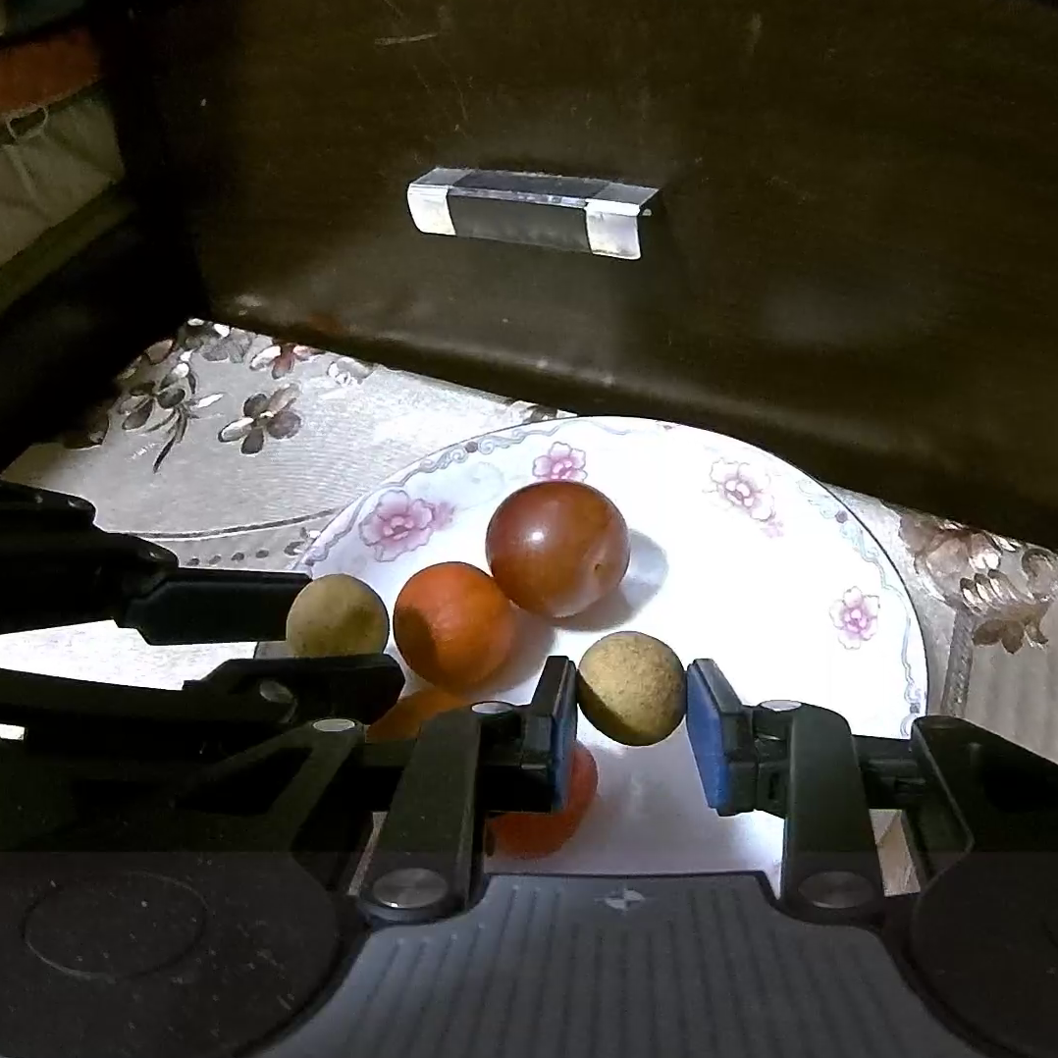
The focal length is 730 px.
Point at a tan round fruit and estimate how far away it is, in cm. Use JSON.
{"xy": [337, 616], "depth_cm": 16.2}
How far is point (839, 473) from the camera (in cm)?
26.8
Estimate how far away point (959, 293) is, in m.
0.204
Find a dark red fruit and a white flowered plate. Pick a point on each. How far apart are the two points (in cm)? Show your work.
Dark red fruit: at (557, 545), depth ~ 19.9 cm
White flowered plate: at (871, 553), depth ~ 20.0 cm
Difference across the image ~ 8.9 cm
Depth difference = 20.0 - 19.9 = 0.1 cm
Total distance = sqrt(difference across the image**2 + depth difference**2) = sqrt(8.9**2 + 0.1**2) = 8.9 cm
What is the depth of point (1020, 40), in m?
0.145
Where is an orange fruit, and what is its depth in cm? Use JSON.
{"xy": [453, 622], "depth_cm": 18.8}
